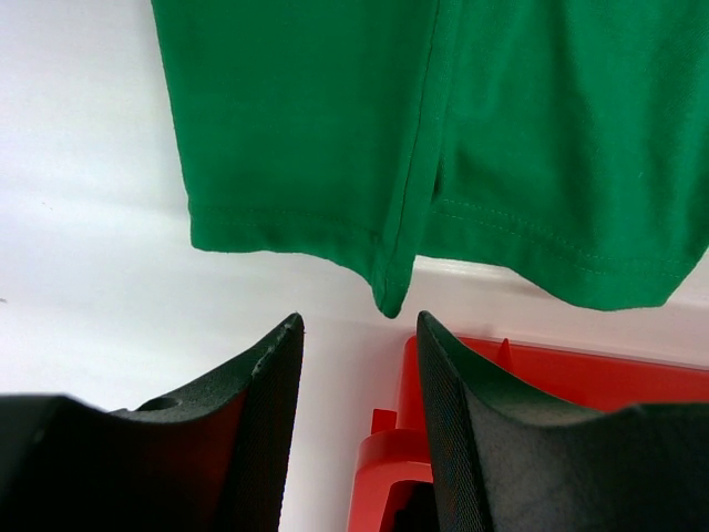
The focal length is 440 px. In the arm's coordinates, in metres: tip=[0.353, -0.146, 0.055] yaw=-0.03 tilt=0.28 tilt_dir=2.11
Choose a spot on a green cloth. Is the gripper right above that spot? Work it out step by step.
Green cloth: pixel (527, 135)
Going straight down, the gripper lands at: (368, 264)
Gap right in the image ≈ 0.051 m
Gap up in the image ≈ 0.053 m
Image right, in the arm's axes = (cos(yaw), sin(yaw)) = (cos(-0.03), sin(-0.03)) = (1.000, -0.030)
Image up, in the arm's axes = (-sin(yaw), cos(yaw)) = (0.030, 1.000)
Move = gap right · image right + gap up · image up = 0.051 · (1.000, -0.030) + 0.053 · (0.030, 1.000) = (0.053, 0.051) m
Target = tip + move = (0.353, -0.146) + (0.053, 0.051) = (0.406, -0.095) m
Distance to move = √(0.053² + 0.051²) = 0.074 m
Lined up (within 0.02 m)? 0.074 ≥ 0.02, so no
